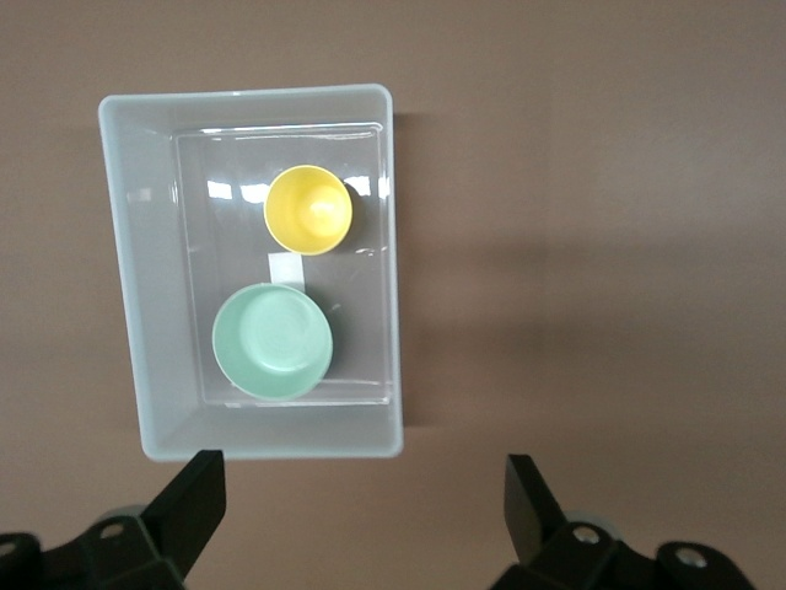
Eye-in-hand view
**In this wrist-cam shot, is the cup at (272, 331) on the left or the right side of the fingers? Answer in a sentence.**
For alignment with the cup at (272, 331), the direction of travel is left.

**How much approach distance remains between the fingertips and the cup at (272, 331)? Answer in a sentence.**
In the gripper's forward direction, the gap from the tips to the cup at (272, 331) measures 13.9 inches.

